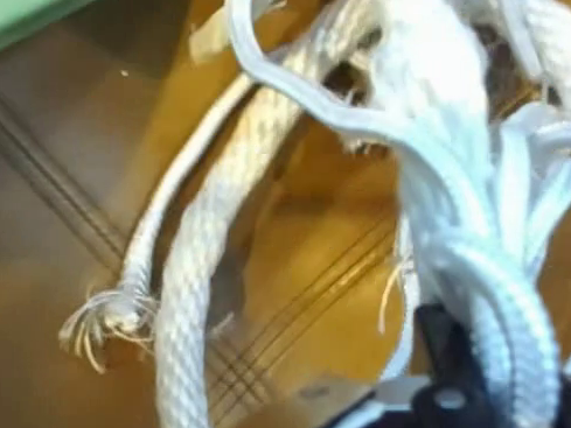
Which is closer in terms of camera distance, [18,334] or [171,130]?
[18,334]

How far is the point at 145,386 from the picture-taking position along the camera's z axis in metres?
0.32

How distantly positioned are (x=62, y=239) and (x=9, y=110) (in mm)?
52

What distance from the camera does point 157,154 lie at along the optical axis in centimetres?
34.6

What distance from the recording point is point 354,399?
0.416 feet

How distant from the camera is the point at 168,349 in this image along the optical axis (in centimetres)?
31.0

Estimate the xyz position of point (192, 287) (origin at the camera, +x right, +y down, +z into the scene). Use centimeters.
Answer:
(-3.5, 2.8, 32.1)

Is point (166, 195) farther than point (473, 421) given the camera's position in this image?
Yes

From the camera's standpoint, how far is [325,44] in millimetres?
300

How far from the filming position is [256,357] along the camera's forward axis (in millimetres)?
349

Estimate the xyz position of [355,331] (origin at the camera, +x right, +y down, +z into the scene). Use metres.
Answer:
(0.029, 0.049, 0.348)

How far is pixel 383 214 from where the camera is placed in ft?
1.10

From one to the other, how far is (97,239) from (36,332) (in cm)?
5.2

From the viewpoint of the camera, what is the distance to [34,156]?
330mm

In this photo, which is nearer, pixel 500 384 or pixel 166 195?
pixel 500 384

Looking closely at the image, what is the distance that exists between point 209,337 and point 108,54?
0.391 feet

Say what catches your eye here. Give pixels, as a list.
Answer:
- rope (427, 67)

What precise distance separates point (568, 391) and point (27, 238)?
22.4 centimetres
